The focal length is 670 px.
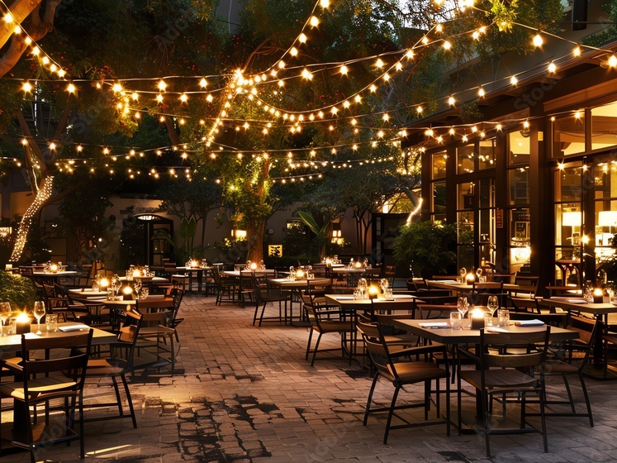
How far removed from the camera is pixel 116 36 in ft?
35.0

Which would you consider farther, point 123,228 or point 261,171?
point 123,228

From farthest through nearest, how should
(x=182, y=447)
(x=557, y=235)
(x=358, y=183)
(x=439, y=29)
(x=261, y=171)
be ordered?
(x=358, y=183)
(x=261, y=171)
(x=557, y=235)
(x=439, y=29)
(x=182, y=447)

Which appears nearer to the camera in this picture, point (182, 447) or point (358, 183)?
point (182, 447)

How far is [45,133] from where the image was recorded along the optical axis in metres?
24.9

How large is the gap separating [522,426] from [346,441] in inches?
54.5

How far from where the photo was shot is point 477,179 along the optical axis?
1415 centimetres

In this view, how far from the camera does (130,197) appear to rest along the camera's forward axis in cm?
2629

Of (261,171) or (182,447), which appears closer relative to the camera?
(182,447)

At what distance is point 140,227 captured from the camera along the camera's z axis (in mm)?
25353

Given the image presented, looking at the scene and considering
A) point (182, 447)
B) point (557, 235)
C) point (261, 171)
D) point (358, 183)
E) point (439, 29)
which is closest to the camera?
point (182, 447)

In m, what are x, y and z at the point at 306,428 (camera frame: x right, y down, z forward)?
(-0.02, 1.52, 5.22)

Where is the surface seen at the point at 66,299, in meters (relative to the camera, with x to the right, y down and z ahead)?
(-2.90, 0.82, 7.99)

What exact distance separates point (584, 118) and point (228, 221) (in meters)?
18.7

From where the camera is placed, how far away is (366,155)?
73.1 ft

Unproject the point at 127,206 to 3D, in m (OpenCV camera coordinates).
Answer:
(-7.07, -0.98, 26.13)

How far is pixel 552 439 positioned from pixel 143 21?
374 inches

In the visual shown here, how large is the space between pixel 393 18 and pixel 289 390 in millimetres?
7391

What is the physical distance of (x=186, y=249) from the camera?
24523 millimetres

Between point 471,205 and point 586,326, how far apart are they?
727cm

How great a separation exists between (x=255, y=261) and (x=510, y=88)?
7.75m

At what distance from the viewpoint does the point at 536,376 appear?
18.7ft

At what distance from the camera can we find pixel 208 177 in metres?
18.9
